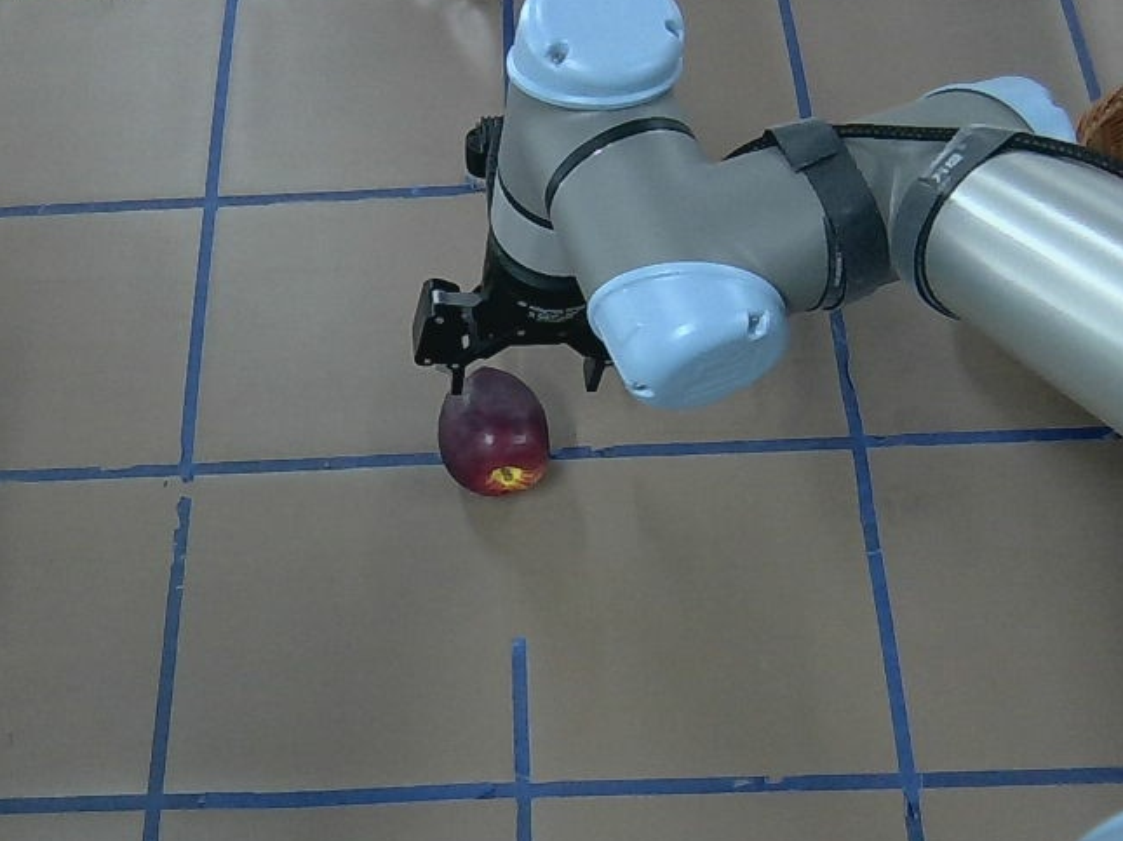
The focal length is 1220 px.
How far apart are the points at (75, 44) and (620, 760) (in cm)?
78.2
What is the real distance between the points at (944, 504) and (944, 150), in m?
0.410
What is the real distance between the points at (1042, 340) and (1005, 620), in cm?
43.2
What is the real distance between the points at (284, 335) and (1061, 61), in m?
0.672
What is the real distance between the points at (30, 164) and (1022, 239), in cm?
84.0
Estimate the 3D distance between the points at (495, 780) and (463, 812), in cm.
2.8
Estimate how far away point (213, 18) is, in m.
1.081
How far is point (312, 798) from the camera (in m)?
0.793
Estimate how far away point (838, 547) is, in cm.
84.0
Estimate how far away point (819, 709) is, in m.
0.797
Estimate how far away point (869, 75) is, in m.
1.006
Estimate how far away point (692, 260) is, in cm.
50.2
